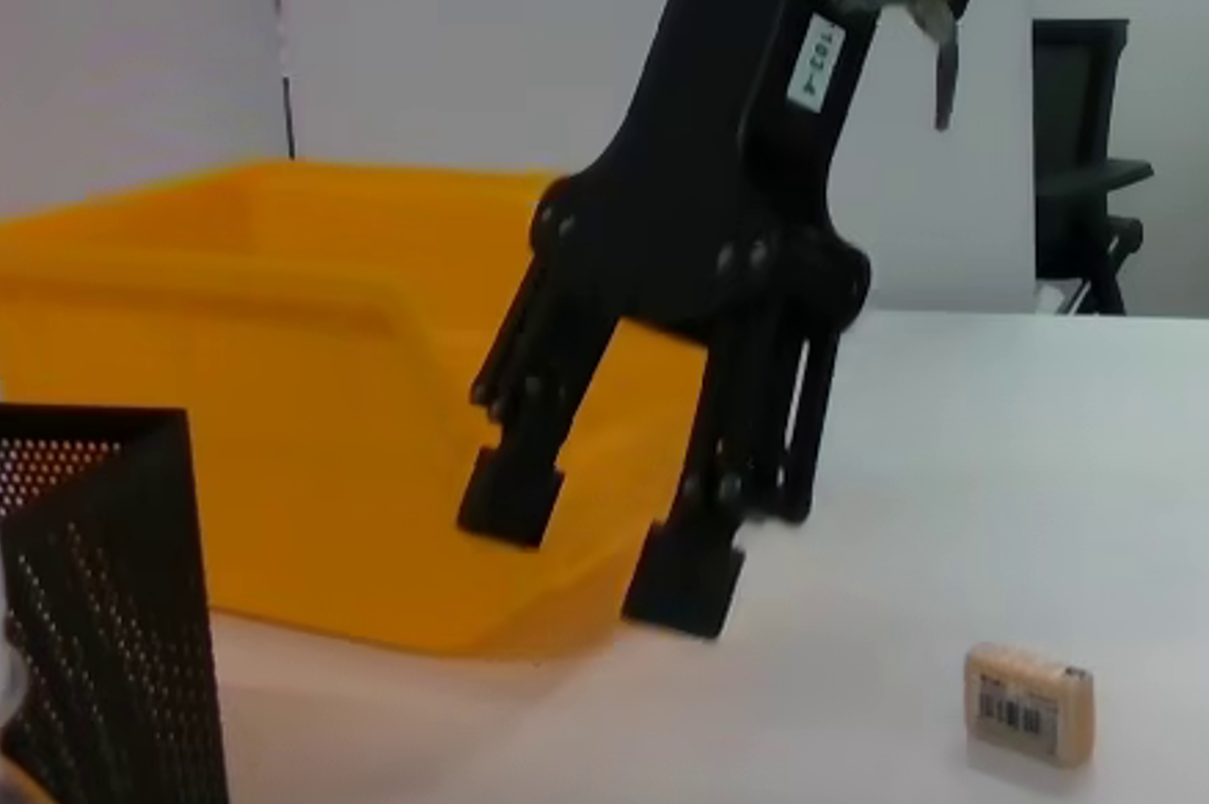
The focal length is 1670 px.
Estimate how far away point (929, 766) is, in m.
0.425
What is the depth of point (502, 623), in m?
0.472
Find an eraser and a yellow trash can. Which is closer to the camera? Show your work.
Eraser: at (1031, 706), depth ≈ 42.2 cm
Yellow trash can: at (309, 307), depth ≈ 47.4 cm
Compare the depths: 42.2 < 47.4
Answer: eraser
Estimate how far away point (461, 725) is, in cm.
45.6
